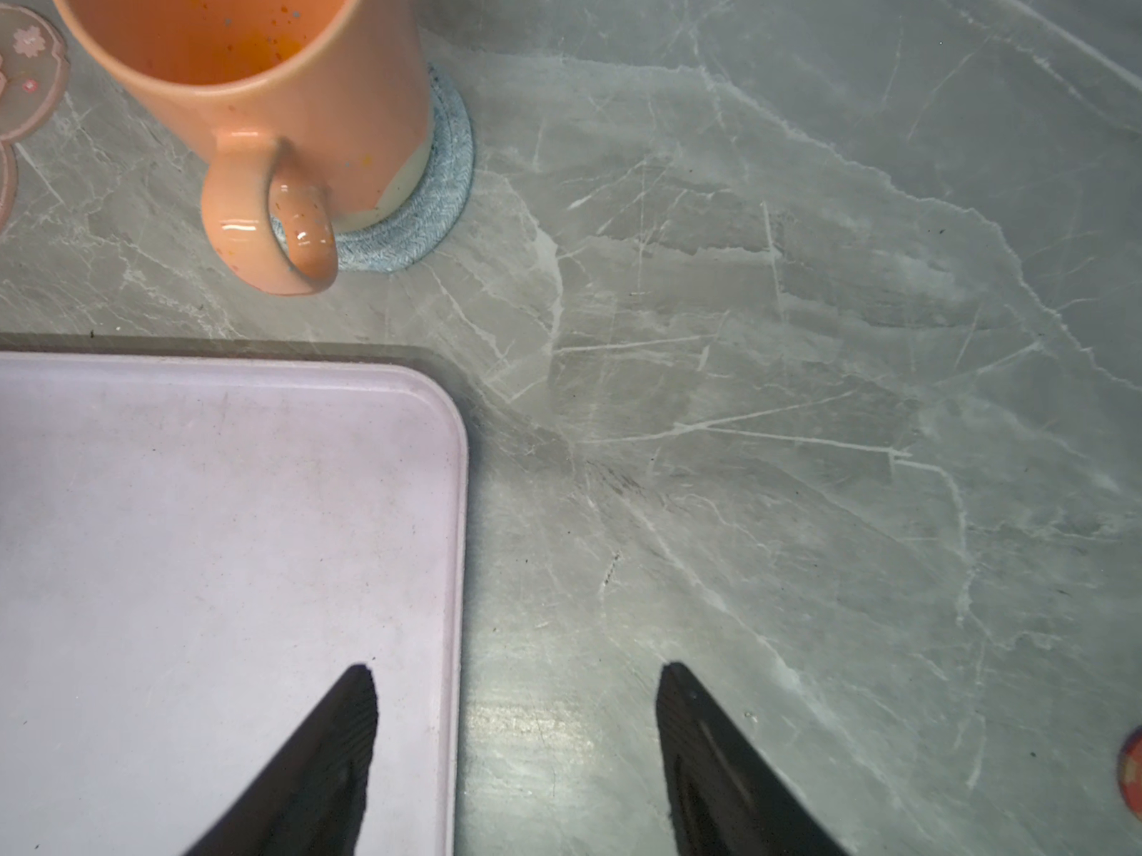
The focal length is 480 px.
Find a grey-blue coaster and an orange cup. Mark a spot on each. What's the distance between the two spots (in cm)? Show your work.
Grey-blue coaster: at (382, 247), depth ~ 21.3 cm
Orange cup: at (286, 87), depth ~ 12.4 cm
Offset across the image ~ 1.0 cm
Depth offset = 21.3 - 12.4 = 8.9 cm
Distance = sqrt(offset across the image**2 + depth offset**2) = sqrt(1.0**2 + 8.9**2) = 9.0 cm
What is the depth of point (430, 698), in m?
0.201
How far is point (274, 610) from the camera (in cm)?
20.6
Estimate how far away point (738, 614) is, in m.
0.202
